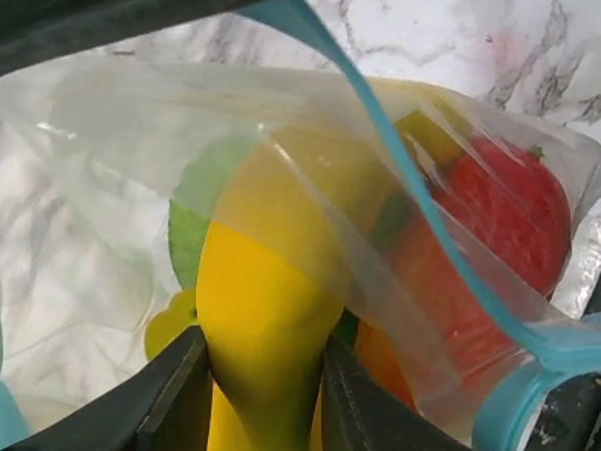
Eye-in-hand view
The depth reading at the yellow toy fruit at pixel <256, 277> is 13.5 cm.
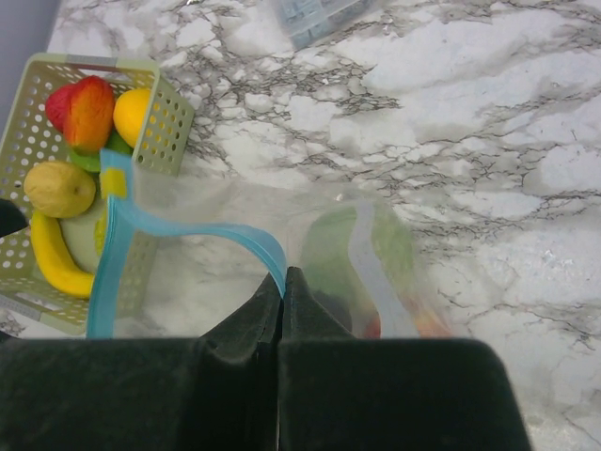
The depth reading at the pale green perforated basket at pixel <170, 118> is 42.3 cm.
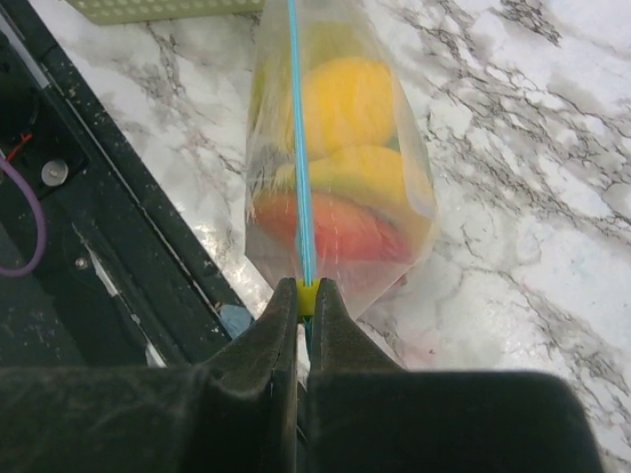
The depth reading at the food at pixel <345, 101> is 26.0 cm.
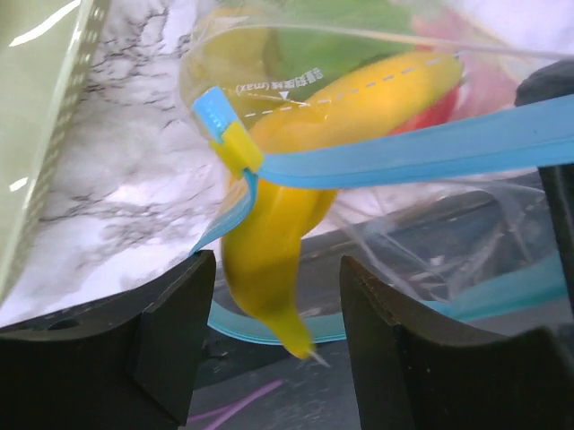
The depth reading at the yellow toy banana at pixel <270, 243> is 14.9 cm.
